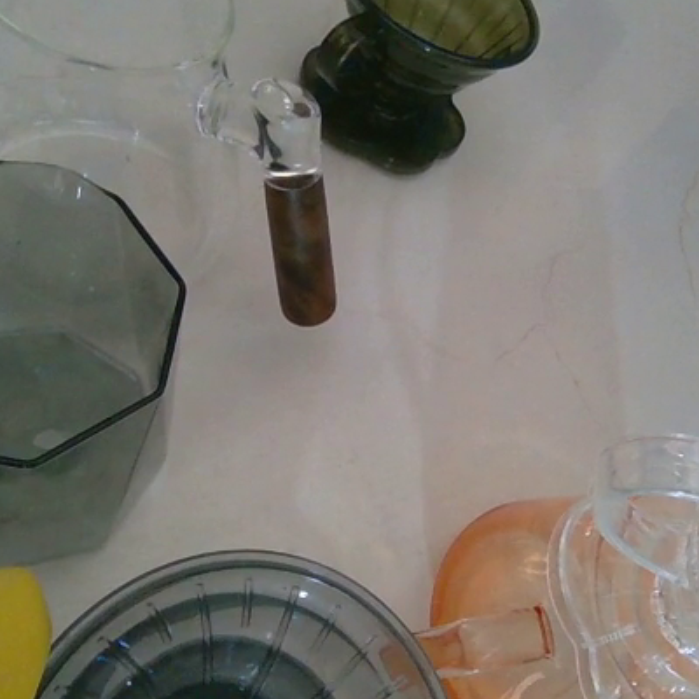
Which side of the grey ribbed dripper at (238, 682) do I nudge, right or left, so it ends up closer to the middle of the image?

left

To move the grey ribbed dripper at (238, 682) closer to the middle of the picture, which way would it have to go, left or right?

right

